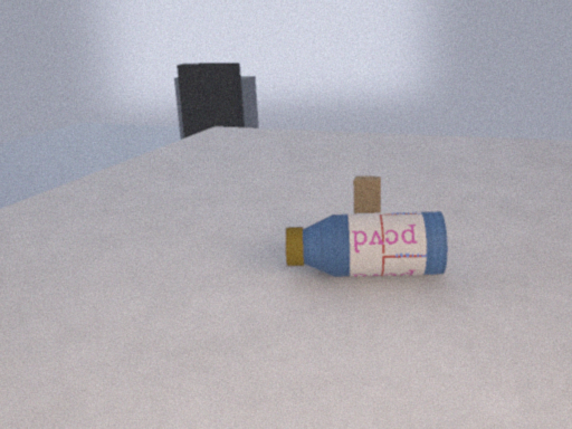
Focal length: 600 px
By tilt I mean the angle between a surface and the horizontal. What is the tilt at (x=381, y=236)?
~53 degrees
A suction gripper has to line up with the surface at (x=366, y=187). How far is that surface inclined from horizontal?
~89 degrees
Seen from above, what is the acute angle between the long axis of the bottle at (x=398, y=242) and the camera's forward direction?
~86 degrees
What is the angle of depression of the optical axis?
~19 degrees
